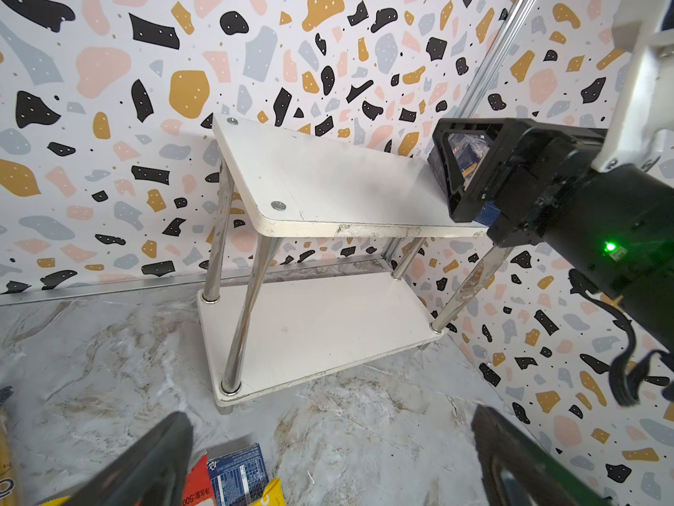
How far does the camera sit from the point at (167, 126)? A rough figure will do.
about 44 cm
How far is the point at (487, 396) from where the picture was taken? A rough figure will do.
about 64 cm
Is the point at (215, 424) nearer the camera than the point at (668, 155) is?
yes
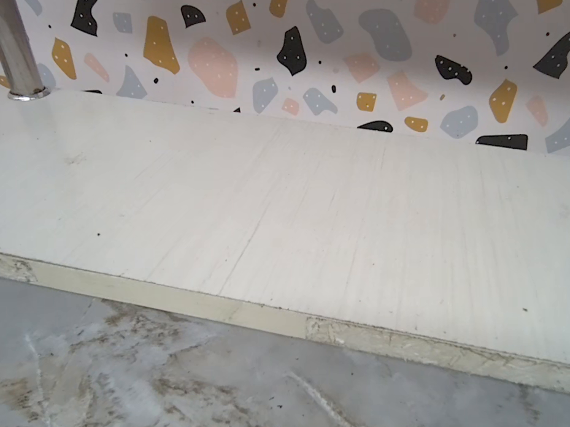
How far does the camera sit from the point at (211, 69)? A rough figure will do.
about 49 cm
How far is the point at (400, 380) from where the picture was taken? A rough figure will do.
about 22 cm
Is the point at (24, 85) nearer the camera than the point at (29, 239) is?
no
